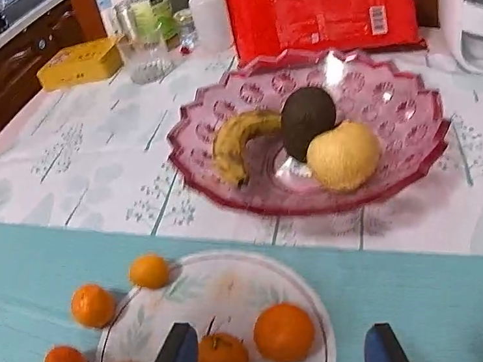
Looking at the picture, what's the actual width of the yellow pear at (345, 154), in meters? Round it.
I'd estimate 0.07 meters.
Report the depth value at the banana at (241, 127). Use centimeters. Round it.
Roughly 40 centimeters from the viewpoint.
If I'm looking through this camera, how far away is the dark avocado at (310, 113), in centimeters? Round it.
Around 39 centimeters.
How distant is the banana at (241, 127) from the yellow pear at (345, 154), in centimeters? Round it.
Roughly 12 centimeters in a straight line.
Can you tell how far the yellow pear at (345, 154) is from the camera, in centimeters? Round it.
35 centimeters.
